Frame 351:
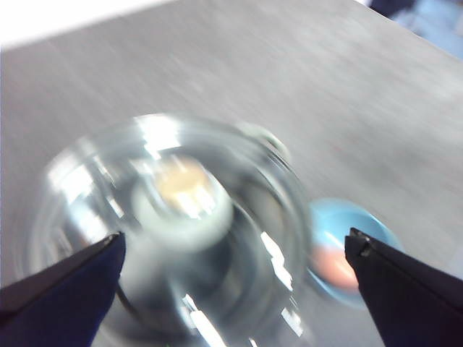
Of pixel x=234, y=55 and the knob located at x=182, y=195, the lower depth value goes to the knob located at x=182, y=195.
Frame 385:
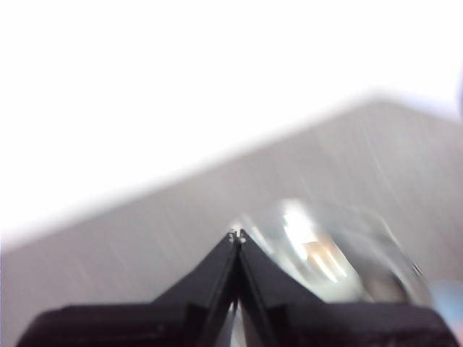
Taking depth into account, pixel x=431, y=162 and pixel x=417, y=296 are 40 cm apart.
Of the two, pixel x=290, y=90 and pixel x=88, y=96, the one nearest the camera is pixel x=88, y=96.
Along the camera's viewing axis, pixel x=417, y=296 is 42 cm out.
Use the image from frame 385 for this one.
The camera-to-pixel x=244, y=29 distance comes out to 80 cm.
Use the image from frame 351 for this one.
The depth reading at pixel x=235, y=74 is 62 cm.
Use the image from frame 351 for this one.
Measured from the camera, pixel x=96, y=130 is 50 cm away.
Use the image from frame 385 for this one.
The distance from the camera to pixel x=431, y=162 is 72 cm.
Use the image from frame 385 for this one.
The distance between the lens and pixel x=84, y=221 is 68 cm.
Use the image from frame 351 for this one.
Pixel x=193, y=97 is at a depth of 57 cm.
